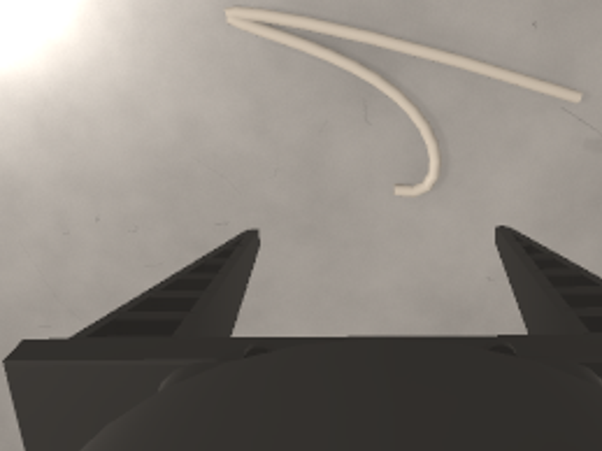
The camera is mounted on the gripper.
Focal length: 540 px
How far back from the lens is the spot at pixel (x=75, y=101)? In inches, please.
Roughly 10.2 inches.
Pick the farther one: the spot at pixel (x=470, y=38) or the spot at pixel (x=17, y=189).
The spot at pixel (x=17, y=189) is further away.
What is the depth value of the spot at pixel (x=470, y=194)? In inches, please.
It's about 10.3 inches away.
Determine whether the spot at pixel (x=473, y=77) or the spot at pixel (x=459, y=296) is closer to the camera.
The spot at pixel (x=473, y=77).
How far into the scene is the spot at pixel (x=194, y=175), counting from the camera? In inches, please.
Its depth is about 10.7 inches.
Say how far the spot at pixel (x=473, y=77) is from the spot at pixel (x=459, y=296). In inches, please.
Somewhere around 4.6 inches.
